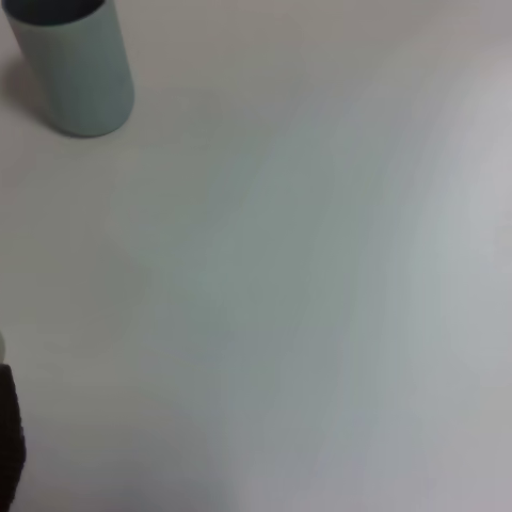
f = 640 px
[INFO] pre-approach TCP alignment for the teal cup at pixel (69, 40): left: 12.5 cm, then up: 4.7 cm
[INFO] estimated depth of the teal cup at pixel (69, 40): 38.9 cm
